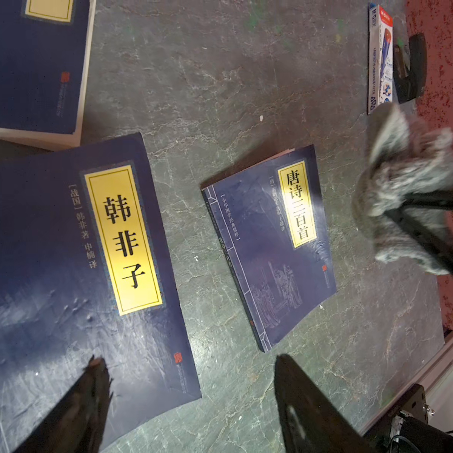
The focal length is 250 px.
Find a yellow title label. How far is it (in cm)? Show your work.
Location: (110, 184)
Edges: (107, 170), (142, 308)
Apparent size = sqrt((142 - 107)**2 + (308 - 170)**2) = 142 px
Real size ~ 8.9 cm
Distance from the camera = focal length * real size / apparent size = 250 * 8.9 / 142 = 15.7 cm
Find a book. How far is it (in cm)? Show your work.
Location: (264, 205)
Edges: (255, 164), (310, 312)
Apparent size = sqrt((310 - 255)**2 + (312 - 164)**2) = 158 px
Real size ~ 18.3 cm
Distance from the camera = focal length * real size / apparent size = 250 * 18.3 / 158 = 29.0 cm
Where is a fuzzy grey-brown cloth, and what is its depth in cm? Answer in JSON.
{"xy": [412, 161], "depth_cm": 17.2}
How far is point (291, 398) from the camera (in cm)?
8.0
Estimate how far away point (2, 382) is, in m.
0.15
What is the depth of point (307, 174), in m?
0.31
